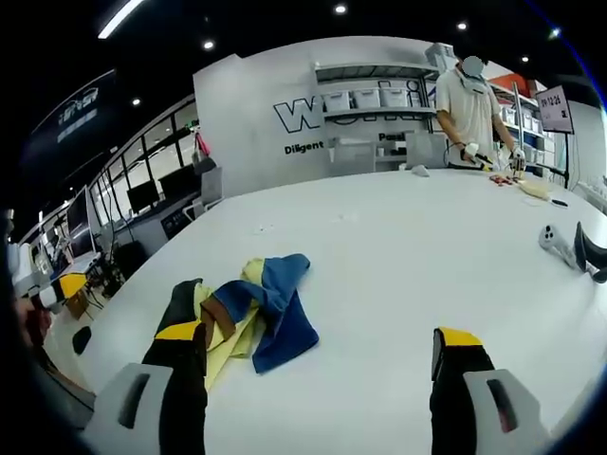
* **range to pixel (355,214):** 54.9 cm.
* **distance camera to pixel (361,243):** 40.9 cm.
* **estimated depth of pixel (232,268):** 40.4 cm.
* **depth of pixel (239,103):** 213.8 cm.
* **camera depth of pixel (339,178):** 103.9 cm.
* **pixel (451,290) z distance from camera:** 23.8 cm.
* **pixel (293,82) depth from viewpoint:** 206.7 cm.
